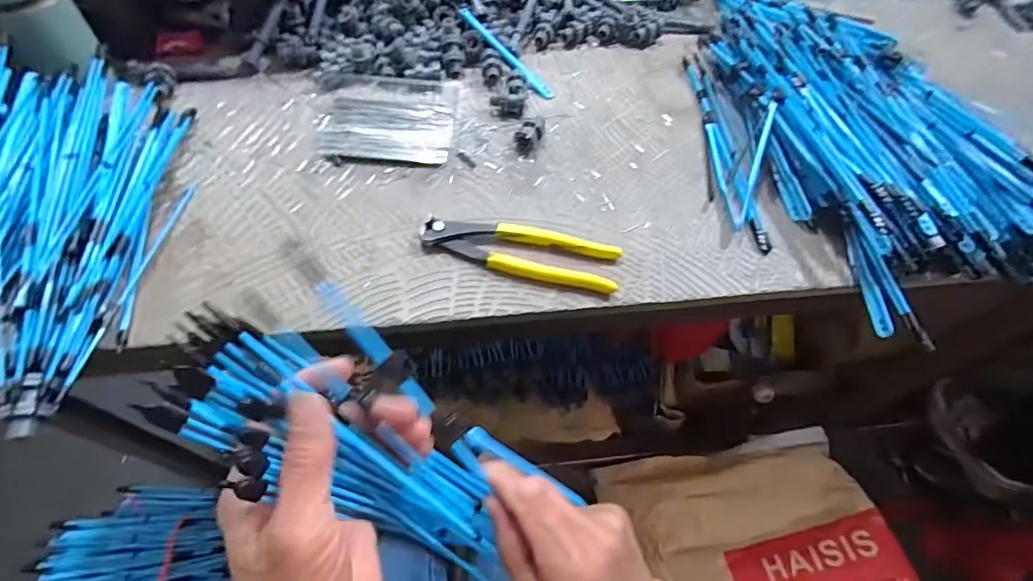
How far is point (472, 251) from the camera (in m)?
0.39
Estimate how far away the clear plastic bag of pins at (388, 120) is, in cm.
49.8
